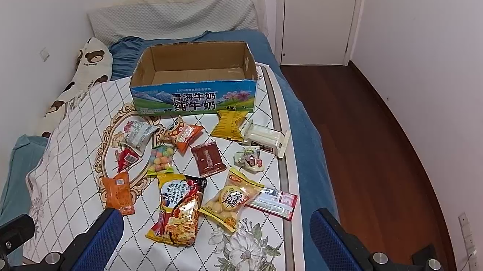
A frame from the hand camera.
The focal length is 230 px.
Along the viewing direction, how far away is the yellow packet located at (230, 124) (cm)? Leave out the unit.
=> 51.3
How wide does the dark red sachet located at (208, 158) measure (cm)? Leave out the unit.
=> 5.6
Can you tell how far the bed located at (309, 131) is from the camera (cm)? Leave out the unit.
=> 51.3
